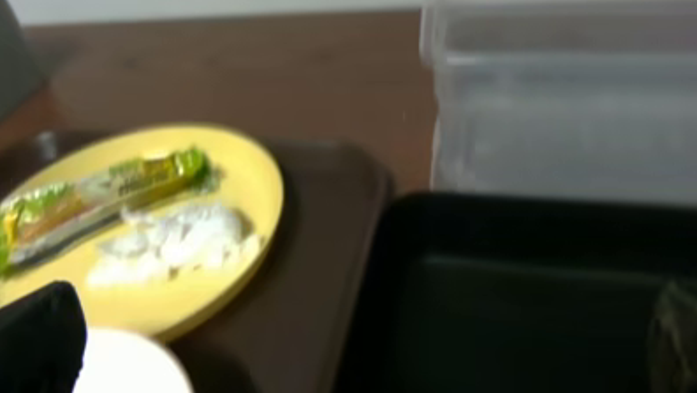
Please report the distance between the fingertips and the yellow plate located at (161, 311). Measure in metres. 0.234 meters
